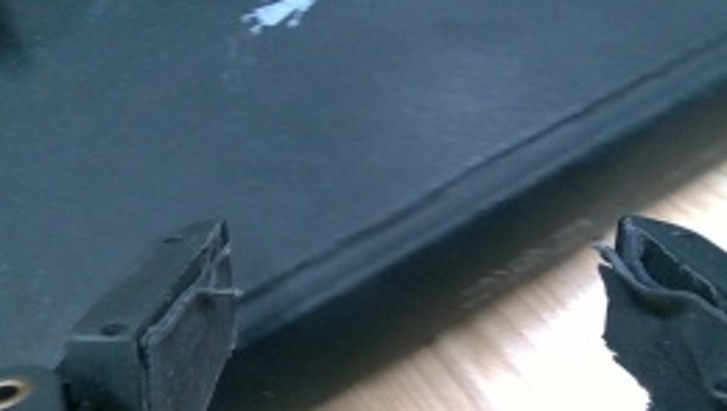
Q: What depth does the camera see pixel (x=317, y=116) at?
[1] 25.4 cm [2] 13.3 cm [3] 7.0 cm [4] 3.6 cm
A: 2
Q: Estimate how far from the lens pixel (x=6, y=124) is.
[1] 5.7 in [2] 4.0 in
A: 1
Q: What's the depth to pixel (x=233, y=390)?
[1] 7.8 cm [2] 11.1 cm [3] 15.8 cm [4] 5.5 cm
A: 2
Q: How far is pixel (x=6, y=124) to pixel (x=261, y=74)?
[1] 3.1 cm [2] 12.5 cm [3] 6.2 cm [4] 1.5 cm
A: 3
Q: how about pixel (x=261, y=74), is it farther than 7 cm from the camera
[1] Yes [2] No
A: 1
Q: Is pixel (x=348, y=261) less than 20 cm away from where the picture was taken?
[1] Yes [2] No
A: 1
